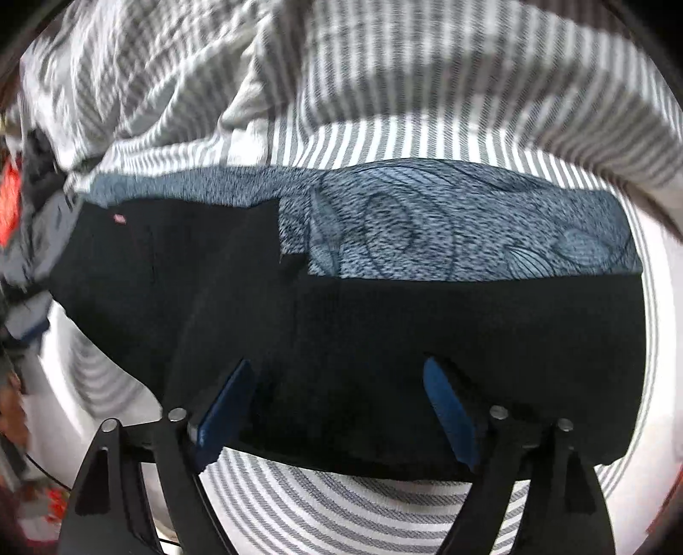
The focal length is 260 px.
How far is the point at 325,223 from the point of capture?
0.444ft

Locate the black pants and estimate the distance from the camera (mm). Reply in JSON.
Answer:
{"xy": [384, 341], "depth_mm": 110}

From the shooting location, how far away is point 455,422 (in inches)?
2.84

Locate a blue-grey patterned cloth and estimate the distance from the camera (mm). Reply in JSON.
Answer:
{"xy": [469, 230], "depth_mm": 115}

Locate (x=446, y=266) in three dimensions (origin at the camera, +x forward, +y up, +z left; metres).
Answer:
(0.115, 0.012, -0.050)

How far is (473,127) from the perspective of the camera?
16.2cm

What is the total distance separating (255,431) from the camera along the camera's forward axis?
10.9 cm

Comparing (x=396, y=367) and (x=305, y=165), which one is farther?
(x=305, y=165)

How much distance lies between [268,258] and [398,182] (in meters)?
0.08

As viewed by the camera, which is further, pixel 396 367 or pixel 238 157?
pixel 238 157

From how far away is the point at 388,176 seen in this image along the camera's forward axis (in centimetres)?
13.0

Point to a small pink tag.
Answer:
[120, 219]

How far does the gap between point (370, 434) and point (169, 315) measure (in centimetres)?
13.7

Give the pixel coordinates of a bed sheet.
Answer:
[342, 512]

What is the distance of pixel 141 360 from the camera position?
0.458 ft

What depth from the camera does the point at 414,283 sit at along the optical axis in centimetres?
11.6

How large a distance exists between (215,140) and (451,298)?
262 millimetres

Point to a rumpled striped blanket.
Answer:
[384, 64]

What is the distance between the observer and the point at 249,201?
150 millimetres

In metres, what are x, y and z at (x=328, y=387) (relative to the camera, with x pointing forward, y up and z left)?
(0.109, -0.041, 0.005)

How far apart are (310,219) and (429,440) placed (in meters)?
0.12

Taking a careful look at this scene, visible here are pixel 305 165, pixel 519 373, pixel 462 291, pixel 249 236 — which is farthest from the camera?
pixel 305 165
